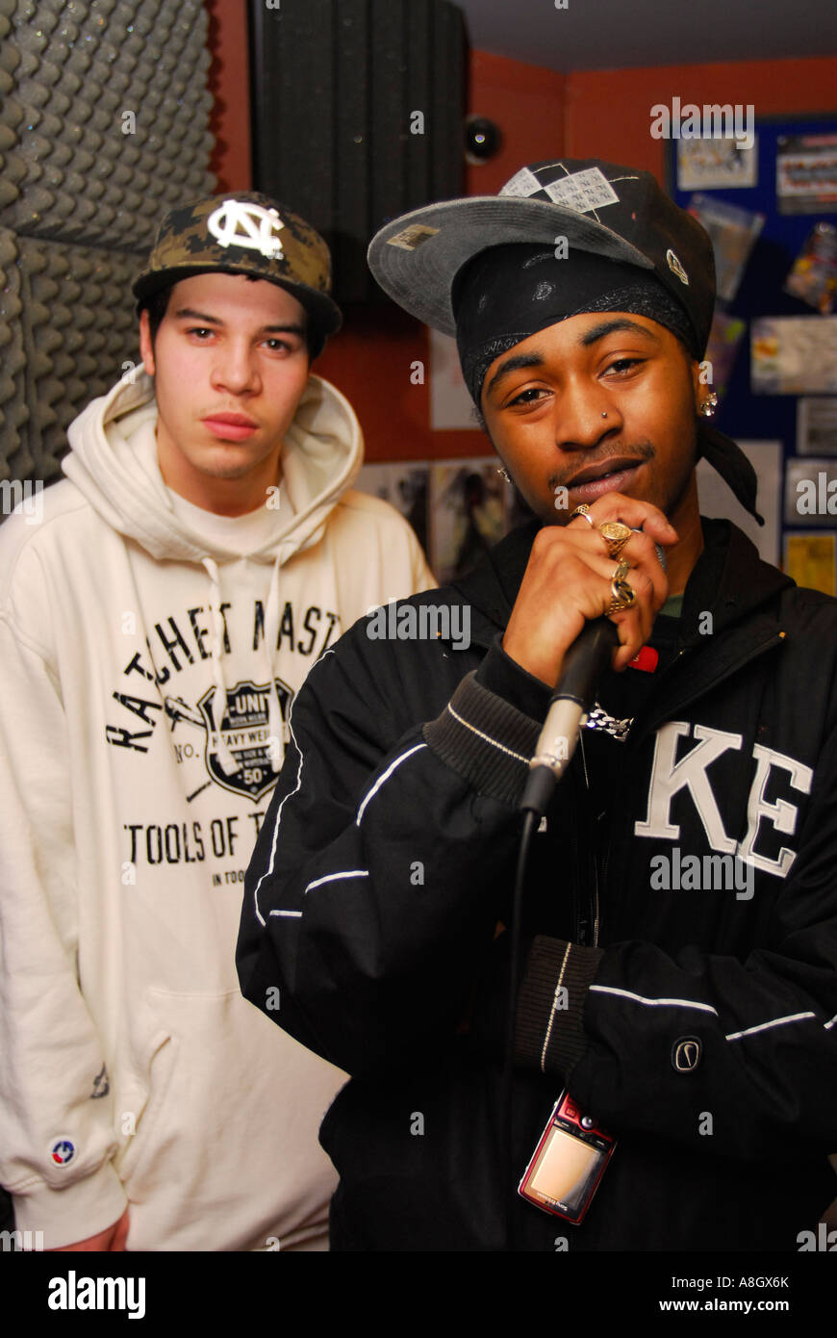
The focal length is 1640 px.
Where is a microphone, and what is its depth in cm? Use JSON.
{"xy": [571, 707], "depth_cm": 90.4}
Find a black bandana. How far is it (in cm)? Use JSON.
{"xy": [566, 294], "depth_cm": 114.2}
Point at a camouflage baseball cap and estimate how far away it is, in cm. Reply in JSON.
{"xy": [246, 252], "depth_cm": 145.0}
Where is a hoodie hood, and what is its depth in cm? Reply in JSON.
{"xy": [146, 490], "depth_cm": 144.5}
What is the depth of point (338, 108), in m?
1.889
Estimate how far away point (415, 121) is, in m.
1.966
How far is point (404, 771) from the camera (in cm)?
97.0
